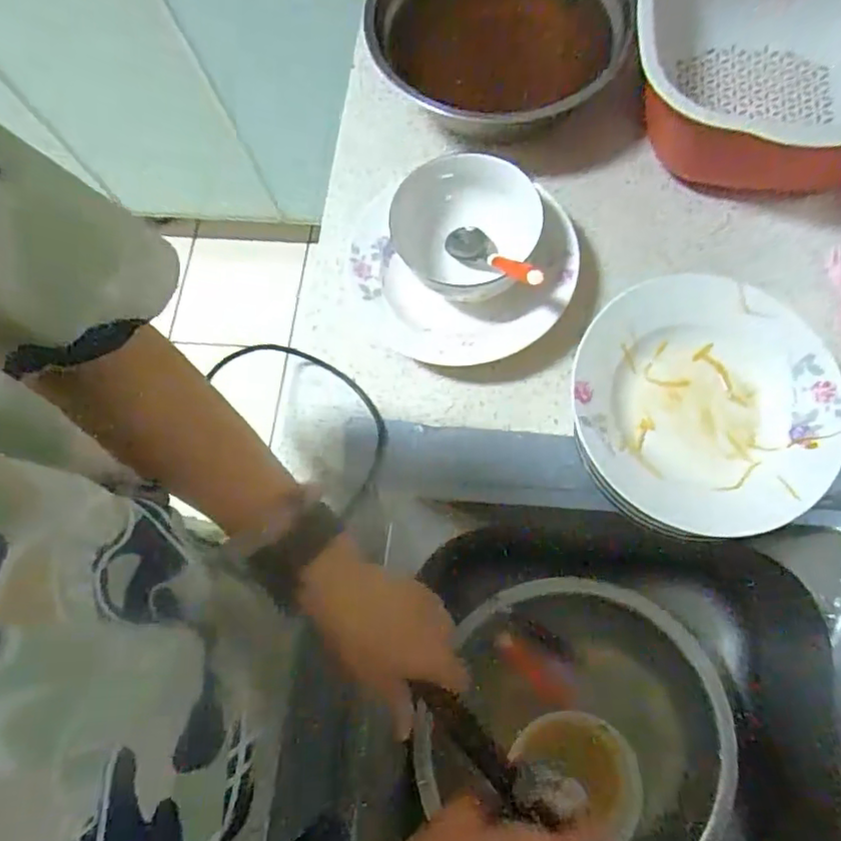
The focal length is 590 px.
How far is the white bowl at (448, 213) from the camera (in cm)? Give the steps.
Edge pixels: (388, 227), (543, 227)
Real span ≈ 13.4 cm
Span in the image = 543 − 388 = 155 px
Depth = focal length × real span ÷ span in the image = 590 × 13.4 ÷ 155 = 51.0 cm
